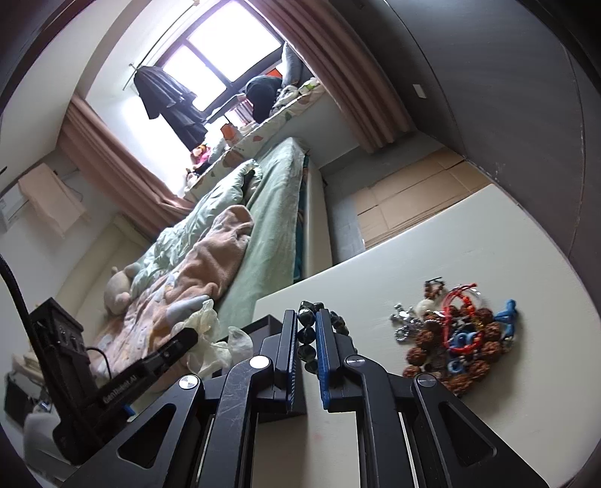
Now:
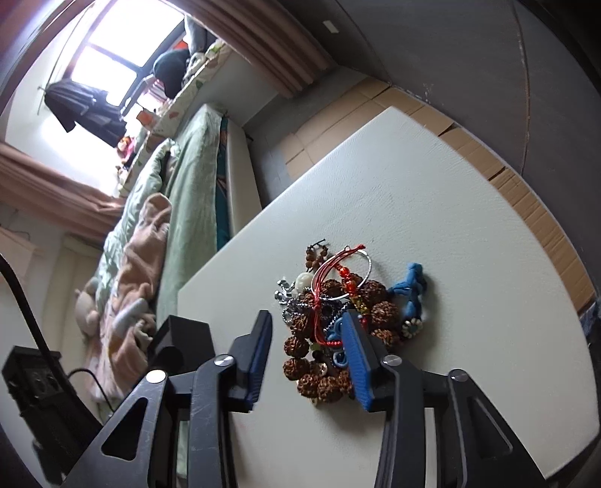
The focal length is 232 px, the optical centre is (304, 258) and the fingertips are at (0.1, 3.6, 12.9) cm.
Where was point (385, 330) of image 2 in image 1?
[495, 341]
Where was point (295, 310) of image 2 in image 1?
[416, 327]
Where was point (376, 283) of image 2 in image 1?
[488, 310]
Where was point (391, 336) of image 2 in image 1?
[498, 346]
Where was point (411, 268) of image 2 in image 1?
[509, 302]
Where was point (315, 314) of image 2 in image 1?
[445, 328]
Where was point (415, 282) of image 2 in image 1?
[512, 312]
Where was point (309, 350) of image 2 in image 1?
[427, 359]
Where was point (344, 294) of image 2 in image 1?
[465, 316]
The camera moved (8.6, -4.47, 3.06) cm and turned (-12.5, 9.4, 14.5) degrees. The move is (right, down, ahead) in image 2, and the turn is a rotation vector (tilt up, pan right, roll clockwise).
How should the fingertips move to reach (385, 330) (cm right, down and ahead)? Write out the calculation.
Match in image 1: (495, 341)
Lens distortion: too large to triangulate
Depth by eye ≈ 12.9 cm
Right of the camera ≈ 4.9 cm
Down from the camera ≈ 4.3 cm
From the fingertips = (right, down, depth) − fingertips = (4.9, 4.3, 12.9) − (0.1, 3.6, 12.9) = (4.8, 0.7, 0.0) cm
Between the fingers? maybe
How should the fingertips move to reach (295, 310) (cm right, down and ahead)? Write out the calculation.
Match in image 1: (416, 327)
Lens distortion: too large to triangulate
Depth by eye ≈ 18.6 cm
Right of the camera = (x − centre x) × depth / focal length = (295 − 304) × 18.6 / 232 = -0.7 cm
Down from the camera = (y − centre y) × depth / focal length = (310 − 258) × 18.6 / 232 = 4.2 cm
From the fingertips = (right, down, depth) − fingertips = (-0.7, 4.2, 18.6) − (0.1, 3.6, 12.9) = (-0.8, 0.6, 5.7) cm
Between the fingers? no
